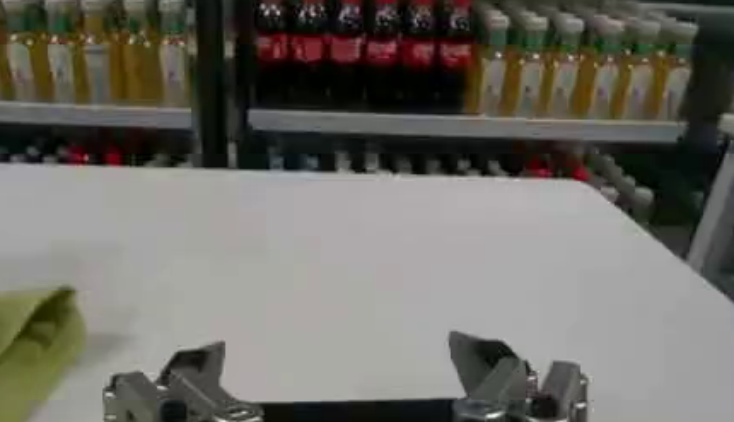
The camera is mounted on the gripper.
closer to viewer the spot at (212, 195) vs the spot at (463, 12): The spot at (212, 195)
the spot at (490, 72) vs the spot at (454, 163) nearer: The spot at (490, 72)
direct distance the spot at (490, 72)–the spot at (454, 163): 26.8 cm
viewer distance to the spot at (400, 137): 136.7 cm
the spot at (463, 12) → the spot at (154, 349) length: 94.7 cm
camera proximity the spot at (52, 7) vs the spot at (154, 349): The spot at (154, 349)
the spot at (52, 7) ↔ the spot at (212, 195) distance: 74.4 cm
